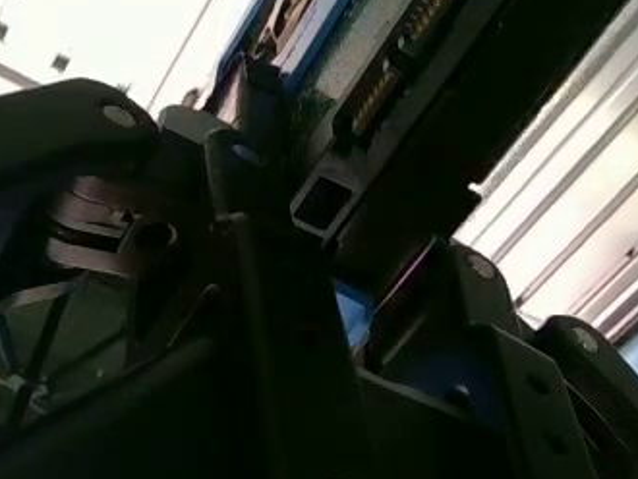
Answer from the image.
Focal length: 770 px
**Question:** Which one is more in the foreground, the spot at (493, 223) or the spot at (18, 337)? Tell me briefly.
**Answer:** The spot at (493, 223) is closest.

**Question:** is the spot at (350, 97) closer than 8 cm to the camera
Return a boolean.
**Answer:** false

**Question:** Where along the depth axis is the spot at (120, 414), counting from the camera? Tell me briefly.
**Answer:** The camera is 7.2 cm from the spot at (120, 414).

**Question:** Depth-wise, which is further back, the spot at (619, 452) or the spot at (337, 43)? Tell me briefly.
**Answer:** The spot at (337, 43) is the more distant one.

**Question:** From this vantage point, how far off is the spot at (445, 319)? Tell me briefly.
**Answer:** It's roughly 12.0 cm from the lens.

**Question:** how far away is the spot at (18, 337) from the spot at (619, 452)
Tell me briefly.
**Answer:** approx 159.9 cm

